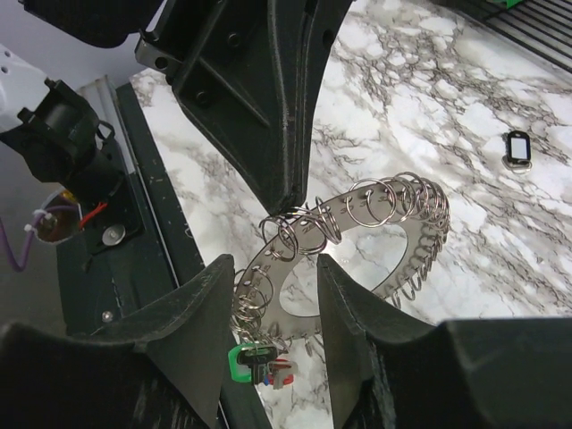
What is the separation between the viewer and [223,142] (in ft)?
0.512

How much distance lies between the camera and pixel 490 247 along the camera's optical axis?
0.325m

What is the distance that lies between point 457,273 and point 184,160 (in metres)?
0.360

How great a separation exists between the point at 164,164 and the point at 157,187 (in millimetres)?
35

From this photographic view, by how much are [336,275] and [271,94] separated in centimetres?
7.9

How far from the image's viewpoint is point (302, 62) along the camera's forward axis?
0.478ft

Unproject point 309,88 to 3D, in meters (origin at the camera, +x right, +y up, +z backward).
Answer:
(0.009, 0.054, -0.148)

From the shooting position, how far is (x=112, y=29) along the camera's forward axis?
22.9 cm

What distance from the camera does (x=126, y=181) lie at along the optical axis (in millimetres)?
465

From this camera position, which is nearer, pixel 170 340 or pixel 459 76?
pixel 170 340

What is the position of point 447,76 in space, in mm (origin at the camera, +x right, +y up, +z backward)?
(209, 184, -458)

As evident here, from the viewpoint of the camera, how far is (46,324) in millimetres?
380

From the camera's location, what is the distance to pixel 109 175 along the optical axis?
17.56 inches

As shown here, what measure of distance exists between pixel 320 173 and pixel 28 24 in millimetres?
526

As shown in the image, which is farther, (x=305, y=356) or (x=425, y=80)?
(x=425, y=80)

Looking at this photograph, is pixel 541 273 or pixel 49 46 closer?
pixel 541 273

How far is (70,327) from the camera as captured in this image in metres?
0.372
